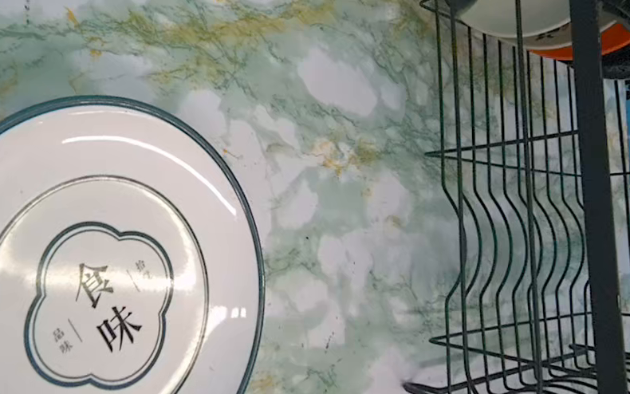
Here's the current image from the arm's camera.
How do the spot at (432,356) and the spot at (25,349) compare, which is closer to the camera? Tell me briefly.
The spot at (25,349), I think.

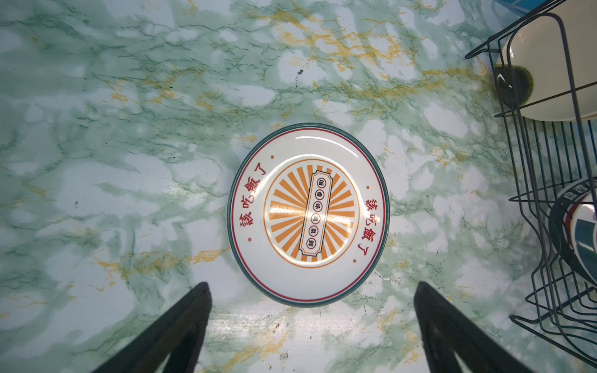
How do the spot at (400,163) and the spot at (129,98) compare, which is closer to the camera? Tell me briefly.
The spot at (129,98), I think.

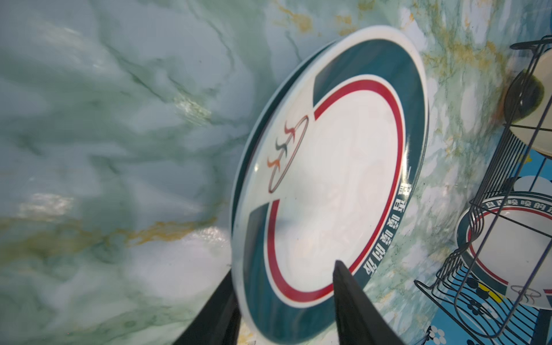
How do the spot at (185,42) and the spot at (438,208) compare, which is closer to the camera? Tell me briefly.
The spot at (185,42), I think.

